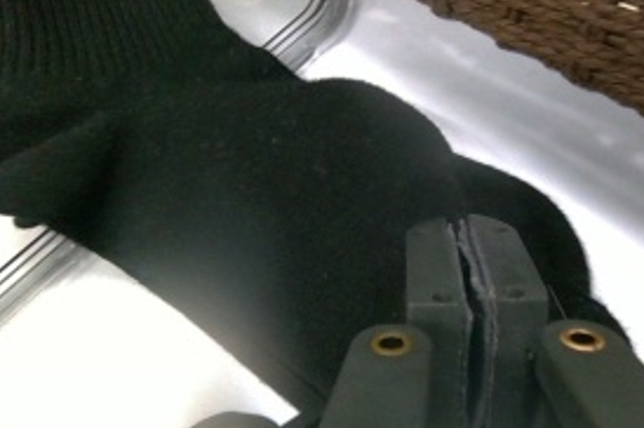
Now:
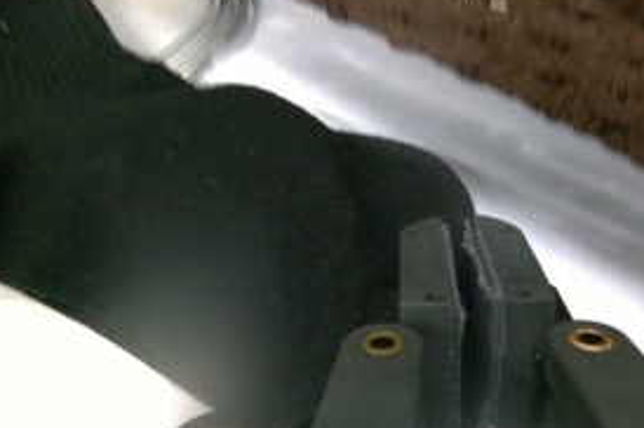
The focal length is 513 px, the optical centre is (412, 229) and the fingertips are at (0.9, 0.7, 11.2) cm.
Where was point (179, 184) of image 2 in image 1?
[285, 170]
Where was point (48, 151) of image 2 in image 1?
[156, 131]
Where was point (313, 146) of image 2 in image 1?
[431, 143]
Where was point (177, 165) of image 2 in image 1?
[284, 151]
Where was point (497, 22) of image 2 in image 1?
[626, 23]
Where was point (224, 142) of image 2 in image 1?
[336, 131]
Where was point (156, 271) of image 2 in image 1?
[258, 262]
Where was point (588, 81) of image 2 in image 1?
out of view
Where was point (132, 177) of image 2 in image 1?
[237, 160]
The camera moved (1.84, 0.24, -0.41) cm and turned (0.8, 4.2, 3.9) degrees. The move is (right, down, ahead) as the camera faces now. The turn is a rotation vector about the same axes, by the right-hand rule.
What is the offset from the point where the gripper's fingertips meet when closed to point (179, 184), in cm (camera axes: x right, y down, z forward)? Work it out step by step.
In image 1: (285, 170)
Lens distortion: small
Corrected for the turn = (285, 170) rotated by (-0.8, -4.2, -3.9) degrees = (241, 186)
Shift in x = 241 − 179 = 62 px
Pixels from centre = 241 − 412 = -171 px
Depth = (focal length × move right − pixels from centre × move ahead) / shift = (513 × 1.84 − (-171) × (-0.41)) / 62 = (943.92 − 70.11) / 62 = 873.81 / 62 = 14.1 cm
Right of the camera = (x − centre x) × depth / focal length = (179 − 412) × 14.1 / 513 = -6.4 cm
Down from the camera = (y − centre y) × depth / focal length = (184 − 229) × 14.1 / 513 = -1.2 cm
From the fingertips = (right, down, depth) − fingertips = (-6.4, -1.2, 14.1) − (0.9, 0.7, 11.2) = (-7.3, -1.9, 2.9) cm
Is that point where the fingertips would close? no
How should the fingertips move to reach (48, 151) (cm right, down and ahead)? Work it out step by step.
In image 1: (156, 131)
Lens distortion: small
Corrected for the turn = (156, 131) rotated by (-0.8, -4.2, -3.9) degrees = (102, 154)
Shift in x = 102 − 48 = 54 px
Pixels from centre = 102 − 412 = -310 px
Depth = (focal length × move right − pixels from centre × move ahead) / shift = (513 × 1.84 − (-310) × (-0.41)) / 54 = (943.92 − 127.1) / 54 = 816.82 / 54 = 15.1 cm
Right of the camera ≈ -10.9 cm
Down from the camera ≈ -2.3 cm
From the fingertips = (right, down, depth) − fingertips = (-10.9, -2.3, 15.1) − (0.9, 0.7, 11.2) = (-11.8, -3.0, 3.9) cm
Is that point where the fingertips would close? no
